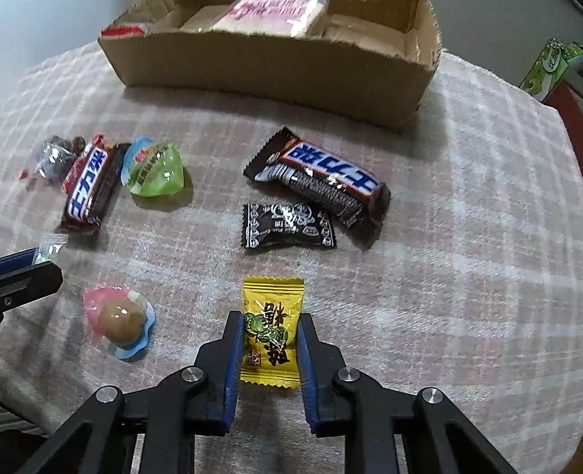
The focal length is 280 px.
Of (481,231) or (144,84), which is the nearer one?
(481,231)

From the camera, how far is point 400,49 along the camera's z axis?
0.211 m

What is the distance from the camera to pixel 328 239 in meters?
0.151

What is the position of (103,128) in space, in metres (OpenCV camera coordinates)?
(-0.157, -0.095, 0.187)

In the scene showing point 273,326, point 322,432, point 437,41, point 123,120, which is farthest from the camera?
point 123,120

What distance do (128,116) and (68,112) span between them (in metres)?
0.096

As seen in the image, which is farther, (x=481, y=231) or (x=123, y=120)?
(x=123, y=120)

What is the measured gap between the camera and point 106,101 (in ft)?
0.652

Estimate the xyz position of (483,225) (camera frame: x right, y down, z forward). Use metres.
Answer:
(0.132, -0.009, 0.160)

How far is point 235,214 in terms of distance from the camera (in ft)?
0.526

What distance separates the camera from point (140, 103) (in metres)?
0.195

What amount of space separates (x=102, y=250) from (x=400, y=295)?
0.599ft

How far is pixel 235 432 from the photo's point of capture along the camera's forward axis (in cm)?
11.8

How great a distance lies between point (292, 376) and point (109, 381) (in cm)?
11.0

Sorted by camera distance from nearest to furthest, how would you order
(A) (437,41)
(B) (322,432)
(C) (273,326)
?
(B) (322,432) < (C) (273,326) < (A) (437,41)

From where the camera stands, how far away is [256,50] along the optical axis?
0.469ft

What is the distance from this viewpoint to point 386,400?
0.065 m

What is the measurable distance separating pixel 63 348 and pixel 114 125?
0.178 metres

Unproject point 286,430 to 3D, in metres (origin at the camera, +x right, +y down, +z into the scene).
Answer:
(0.000, 0.099, 0.119)

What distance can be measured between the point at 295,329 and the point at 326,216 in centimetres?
7.1

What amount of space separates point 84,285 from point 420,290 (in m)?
0.205

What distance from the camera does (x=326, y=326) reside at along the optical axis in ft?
0.453

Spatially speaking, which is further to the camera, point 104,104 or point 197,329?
point 104,104
